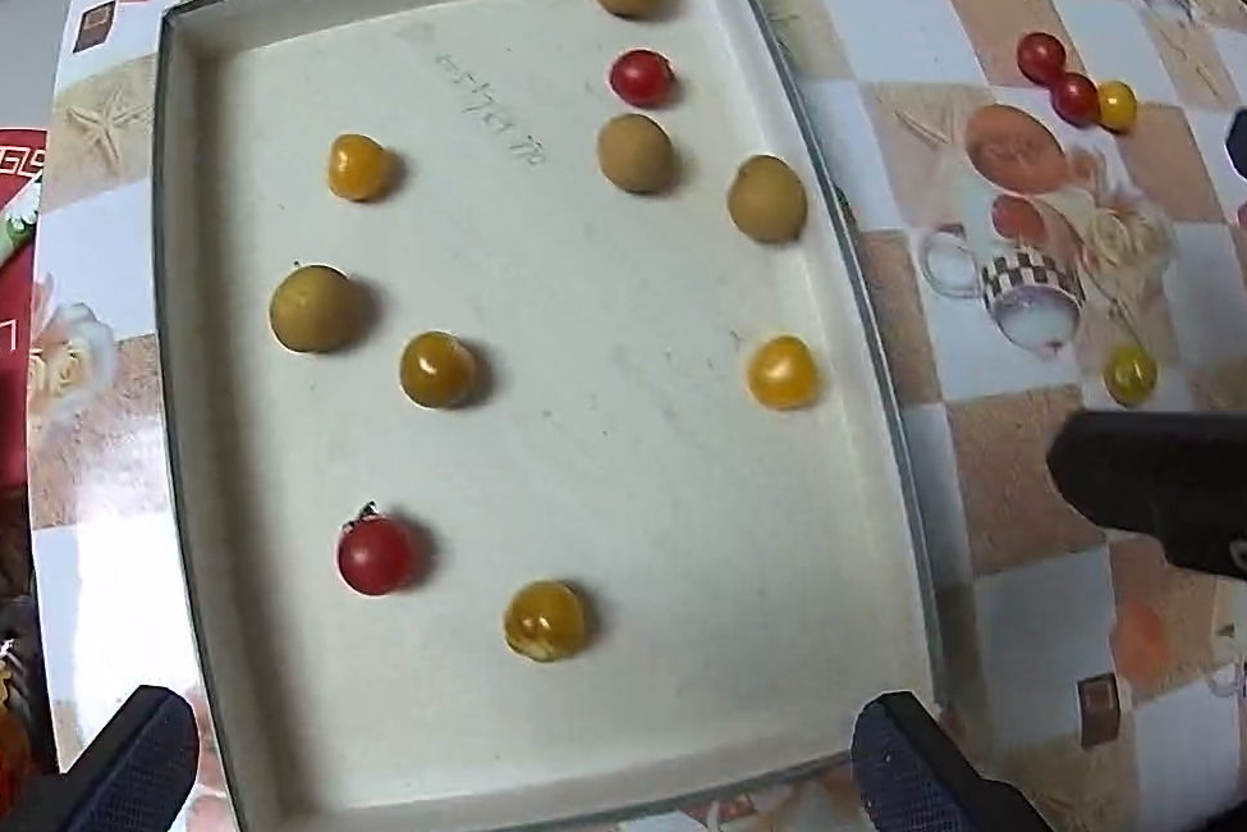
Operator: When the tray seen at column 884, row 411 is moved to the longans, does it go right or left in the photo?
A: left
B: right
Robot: A
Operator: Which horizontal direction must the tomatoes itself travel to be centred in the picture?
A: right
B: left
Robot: A
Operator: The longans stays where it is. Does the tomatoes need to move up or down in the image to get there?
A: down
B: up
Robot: B
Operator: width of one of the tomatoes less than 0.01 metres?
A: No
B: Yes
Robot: A
